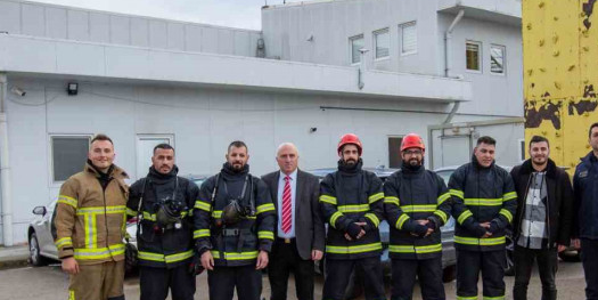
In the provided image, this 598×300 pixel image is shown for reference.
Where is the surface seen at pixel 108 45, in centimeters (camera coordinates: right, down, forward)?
(-381, -211, 1359)

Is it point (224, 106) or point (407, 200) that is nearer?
point (407, 200)

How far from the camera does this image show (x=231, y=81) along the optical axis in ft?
48.3

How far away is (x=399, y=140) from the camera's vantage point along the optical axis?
18.0 meters

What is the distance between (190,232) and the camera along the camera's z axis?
18.2 ft

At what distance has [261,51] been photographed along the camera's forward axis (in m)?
25.5

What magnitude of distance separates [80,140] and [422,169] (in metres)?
9.71

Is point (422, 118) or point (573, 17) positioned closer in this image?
point (573, 17)

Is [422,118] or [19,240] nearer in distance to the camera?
[19,240]

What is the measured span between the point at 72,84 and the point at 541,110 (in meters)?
9.15

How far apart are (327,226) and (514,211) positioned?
1.76 meters

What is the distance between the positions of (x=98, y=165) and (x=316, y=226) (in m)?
1.85

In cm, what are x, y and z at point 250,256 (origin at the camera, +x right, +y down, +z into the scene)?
(-41, 89, 543)

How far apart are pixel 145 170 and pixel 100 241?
9.31 meters

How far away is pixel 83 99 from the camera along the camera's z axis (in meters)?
13.7

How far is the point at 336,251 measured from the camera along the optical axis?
18.4 ft

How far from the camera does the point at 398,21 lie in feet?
66.9

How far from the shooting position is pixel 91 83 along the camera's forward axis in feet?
45.2

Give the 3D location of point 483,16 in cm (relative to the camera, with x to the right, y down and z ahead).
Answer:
(582, -420, 1999)

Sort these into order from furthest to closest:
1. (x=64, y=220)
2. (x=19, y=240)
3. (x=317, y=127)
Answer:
(x=317, y=127) > (x=19, y=240) > (x=64, y=220)

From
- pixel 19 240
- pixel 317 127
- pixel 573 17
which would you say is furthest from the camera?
pixel 317 127

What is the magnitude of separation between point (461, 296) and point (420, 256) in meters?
0.54

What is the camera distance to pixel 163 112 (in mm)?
14547
